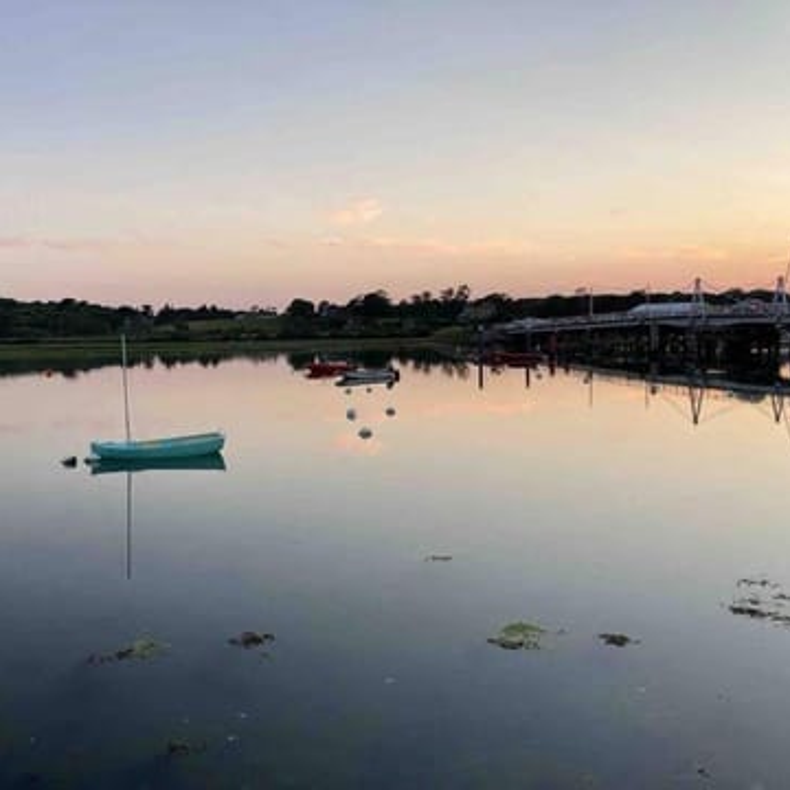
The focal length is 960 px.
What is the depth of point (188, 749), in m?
9.578
